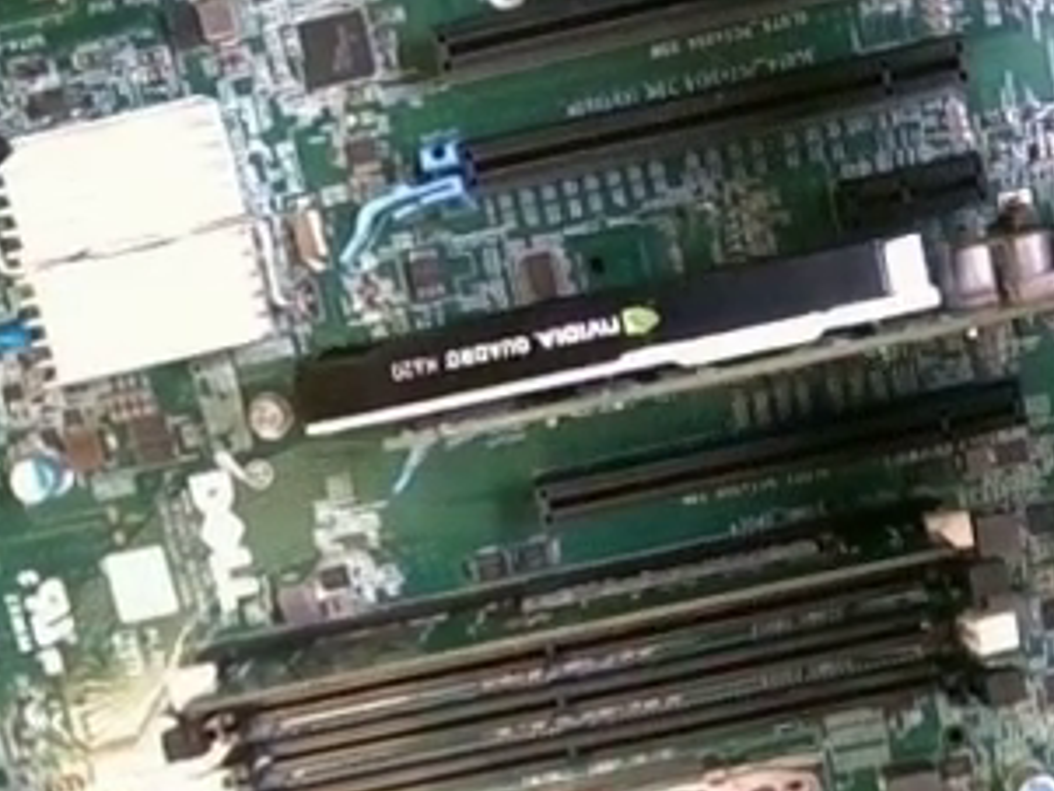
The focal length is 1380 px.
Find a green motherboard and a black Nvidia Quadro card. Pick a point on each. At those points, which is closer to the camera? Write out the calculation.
Green motherboard: at (82, 547), depth ~ 26.5 cm
Black Nvidia Quadro card: at (789, 302), depth ~ 18.5 cm
Compare the depths: 18.5 < 26.5
Closer to the camera: black Nvidia Quadro card
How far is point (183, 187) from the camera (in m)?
0.244
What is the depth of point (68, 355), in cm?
24.9
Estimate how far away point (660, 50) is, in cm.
24.7
